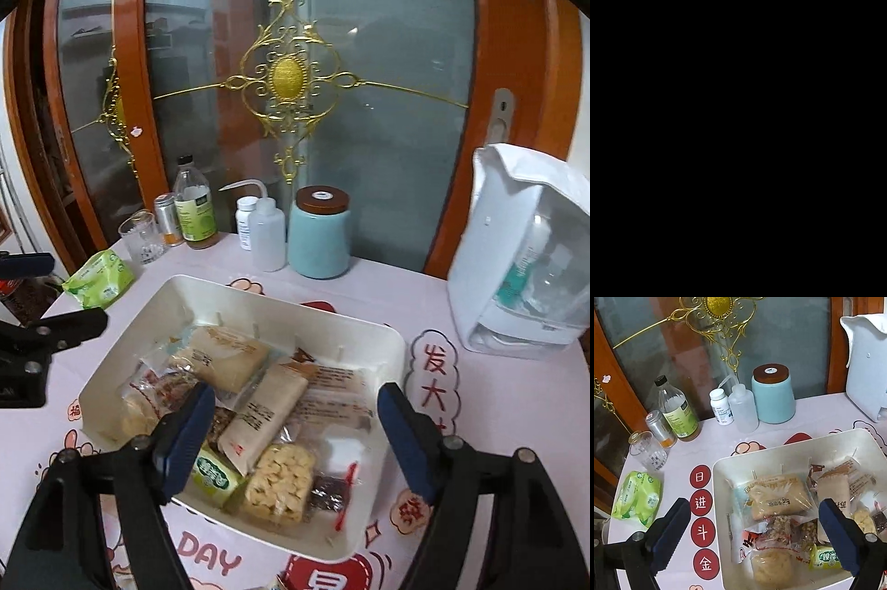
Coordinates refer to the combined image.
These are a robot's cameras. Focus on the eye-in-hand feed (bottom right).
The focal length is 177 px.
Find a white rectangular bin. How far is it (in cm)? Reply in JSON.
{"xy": [783, 451], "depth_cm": 31.4}
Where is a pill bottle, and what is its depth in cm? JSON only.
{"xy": [721, 407], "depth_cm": 43.6}
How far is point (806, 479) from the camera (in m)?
0.350
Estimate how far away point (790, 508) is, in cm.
27.3
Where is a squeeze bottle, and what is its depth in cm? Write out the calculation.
Pixel: (743, 408)
Edges: (731, 411), (755, 404)
Apparent span = sqrt((755 - 731)^2 + (411 - 404)^2) = 25 px
True span ≈ 5.9 cm
Depth = focal length * true span / apparent span = 177 * 5.9 / 25 = 41.8 cm
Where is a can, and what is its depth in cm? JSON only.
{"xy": [660, 428], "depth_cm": 42.2}
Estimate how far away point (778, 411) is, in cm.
42.7
